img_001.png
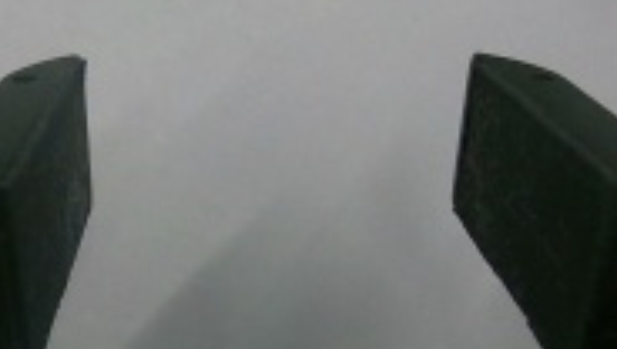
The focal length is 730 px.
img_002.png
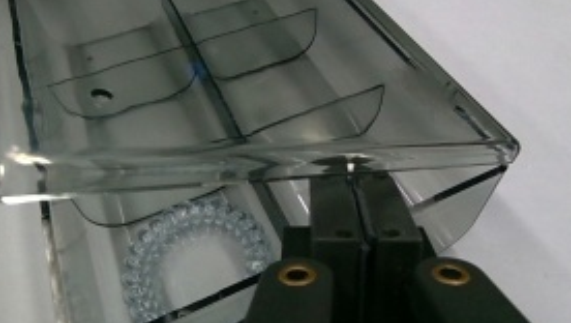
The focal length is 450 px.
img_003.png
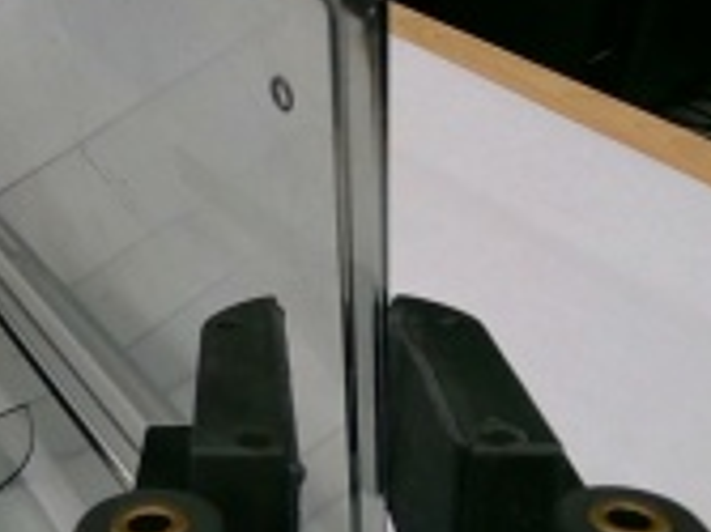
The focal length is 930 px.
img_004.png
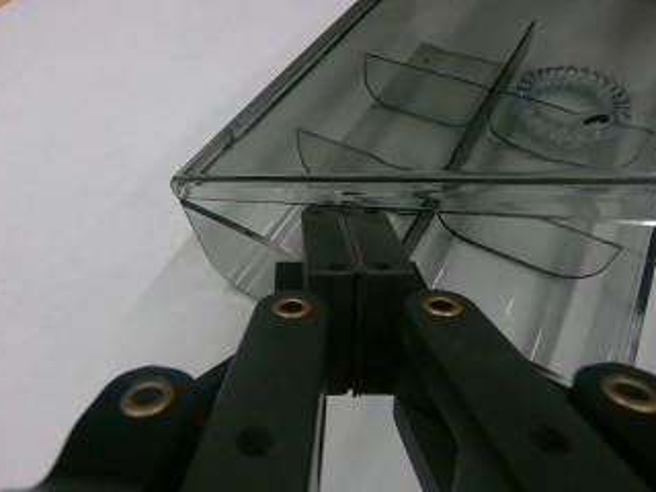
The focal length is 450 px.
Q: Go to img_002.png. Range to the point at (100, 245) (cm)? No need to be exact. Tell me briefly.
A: It's 16 cm away.
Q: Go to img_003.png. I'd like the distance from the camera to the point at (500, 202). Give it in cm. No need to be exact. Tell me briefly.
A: Close to 37 cm.
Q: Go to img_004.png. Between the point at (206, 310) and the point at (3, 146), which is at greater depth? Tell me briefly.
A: The point at (3, 146) is further.
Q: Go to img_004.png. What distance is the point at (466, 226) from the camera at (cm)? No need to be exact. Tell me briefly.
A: Maybe 18 cm.
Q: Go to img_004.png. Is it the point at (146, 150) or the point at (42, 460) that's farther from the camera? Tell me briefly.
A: The point at (146, 150).
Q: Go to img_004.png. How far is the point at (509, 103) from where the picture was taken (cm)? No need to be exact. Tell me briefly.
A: I'd say 21 cm.
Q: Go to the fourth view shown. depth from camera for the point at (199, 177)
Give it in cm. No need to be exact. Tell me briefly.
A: 13 cm from the camera.
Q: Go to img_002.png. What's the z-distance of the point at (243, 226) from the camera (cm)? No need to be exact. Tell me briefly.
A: The point at (243, 226) sits about 16 cm away.
